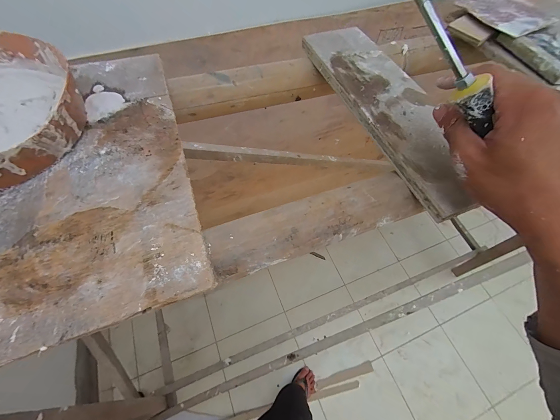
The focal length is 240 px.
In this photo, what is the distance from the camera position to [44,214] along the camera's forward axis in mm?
215

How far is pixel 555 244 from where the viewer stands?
15.8 cm

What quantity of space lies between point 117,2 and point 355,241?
1.51 meters

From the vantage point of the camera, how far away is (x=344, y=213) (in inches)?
9.63

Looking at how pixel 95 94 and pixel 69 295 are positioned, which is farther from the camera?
pixel 95 94

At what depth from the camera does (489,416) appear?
1133 mm

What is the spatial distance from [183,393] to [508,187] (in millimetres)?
1371

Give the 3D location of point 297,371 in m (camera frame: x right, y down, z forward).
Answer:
(0.088, 0.821, 1.212)

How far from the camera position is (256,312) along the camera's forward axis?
135.0 cm

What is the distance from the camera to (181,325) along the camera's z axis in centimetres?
130.2

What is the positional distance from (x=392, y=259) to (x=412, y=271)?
0.18m

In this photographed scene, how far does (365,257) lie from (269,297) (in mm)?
655

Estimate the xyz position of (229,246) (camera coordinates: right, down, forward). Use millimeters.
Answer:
(-48, 34, 223)

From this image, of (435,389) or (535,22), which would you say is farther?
(435,389)

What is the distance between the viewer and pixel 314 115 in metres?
0.93

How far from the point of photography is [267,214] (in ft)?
0.80

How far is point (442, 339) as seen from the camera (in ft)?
4.31

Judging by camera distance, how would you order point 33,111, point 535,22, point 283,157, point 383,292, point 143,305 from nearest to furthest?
point 143,305 → point 33,111 → point 535,22 → point 283,157 → point 383,292

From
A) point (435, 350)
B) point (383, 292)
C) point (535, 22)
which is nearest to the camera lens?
point (535, 22)

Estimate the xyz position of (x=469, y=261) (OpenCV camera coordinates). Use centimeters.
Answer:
(100.4, 27.1, 125.7)

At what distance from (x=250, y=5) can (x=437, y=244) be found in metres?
1.58

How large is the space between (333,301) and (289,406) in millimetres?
731
